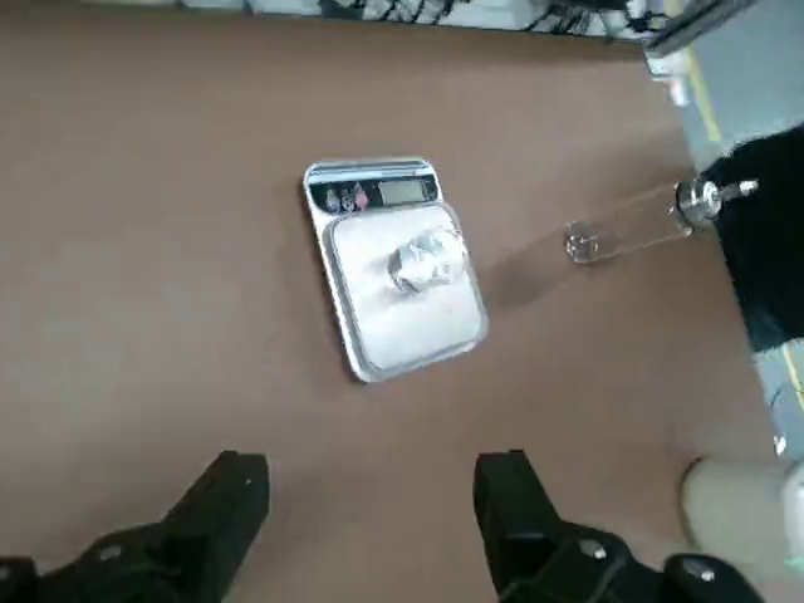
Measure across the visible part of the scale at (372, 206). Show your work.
Physical size ≈ 20.4 cm
Edges: (371, 159), (424, 365)
Apparent size = √((424 - 371)² + (365 - 159)²) = 213 px
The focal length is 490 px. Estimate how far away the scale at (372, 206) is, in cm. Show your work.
Depth = focal length × physical size / apparent size = 490 × 20.4 / 213 = 46.9 cm
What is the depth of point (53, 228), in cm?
34.4
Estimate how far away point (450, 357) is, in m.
0.51
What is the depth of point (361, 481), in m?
0.43
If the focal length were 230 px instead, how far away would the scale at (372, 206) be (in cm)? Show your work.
Depth = focal length × physical size / apparent size = 230 × 20.4 / 213 = 22.0 cm
